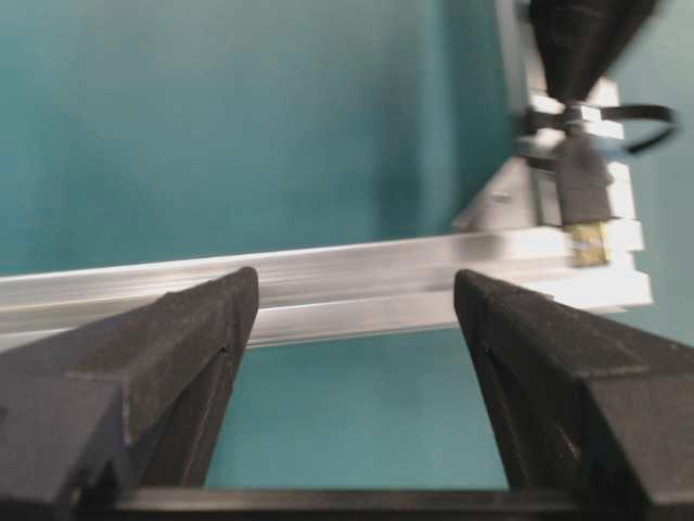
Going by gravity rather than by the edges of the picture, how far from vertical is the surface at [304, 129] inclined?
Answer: approximately 90 degrees
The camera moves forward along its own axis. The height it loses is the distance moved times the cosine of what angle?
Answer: approximately 10 degrees
